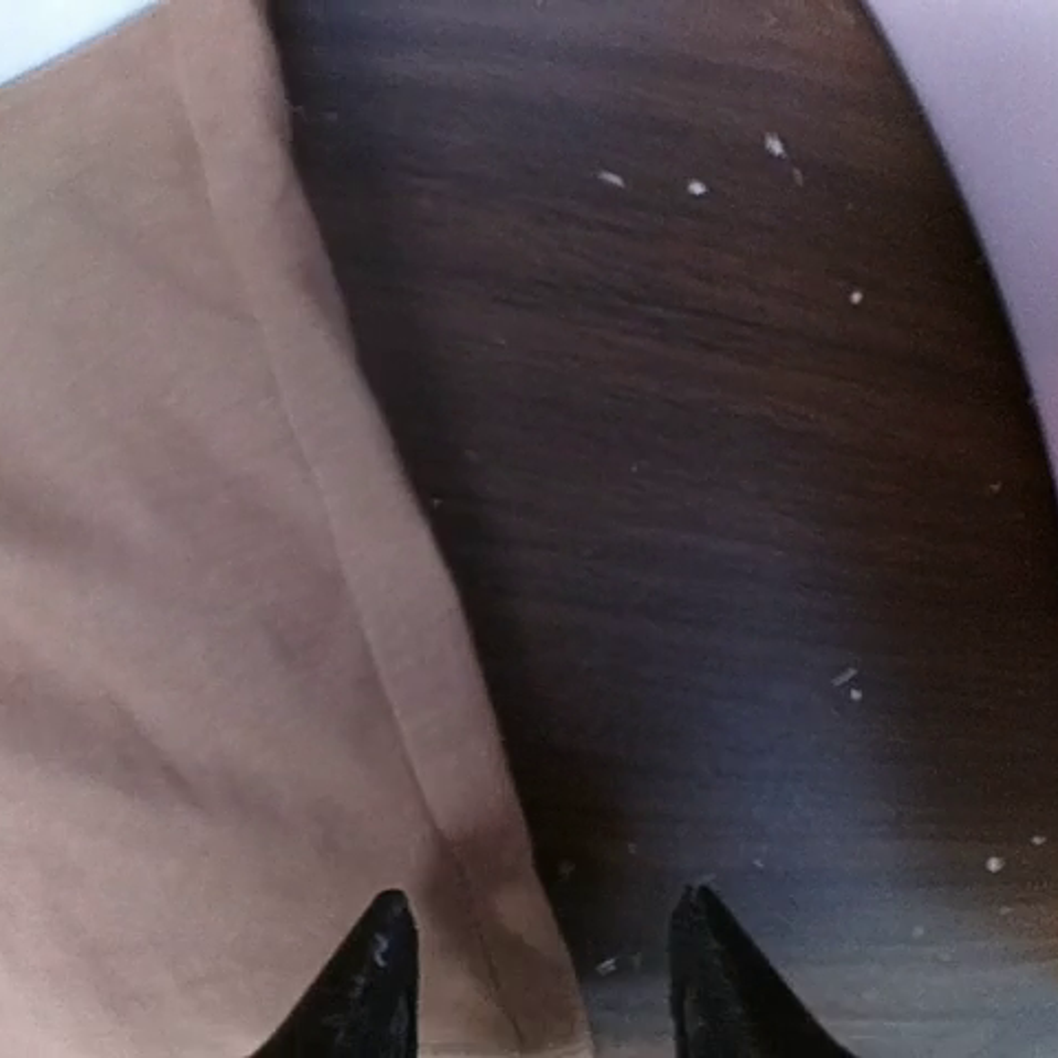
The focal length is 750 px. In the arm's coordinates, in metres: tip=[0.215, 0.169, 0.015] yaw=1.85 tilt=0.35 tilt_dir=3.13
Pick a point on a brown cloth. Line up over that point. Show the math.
Brown cloth: pixel (153, 706)
Where the gripper would land: (536, 890)
Gap right in the picture ≈ -0.054 m
Gap up in the picture ≈ 0.030 m
Picture right, in the arm's axes = (cos(yaw), sin(yaw)) = (cos(1.85), sin(1.85)) = (-0.276, 0.961)
Picture up, in the arm's axes = (-sin(yaw), cos(yaw)) = (-0.961, -0.276)
Move = gap right × picture right + gap up × picture up = -0.054 × (-0.276, 0.961) + 0.030 × (-0.961, -0.276) = (-0.014, -0.060) m
Goal = tip + move = (0.215, 0.169) + (-0.014, -0.060) = (0.201, 0.109) m
Distance to move = √((-0.014)² + (-0.060)²) = 0.062 m
Lined up to begin with (within 0.02 m)? 0.062 ≥ 0.02, so no
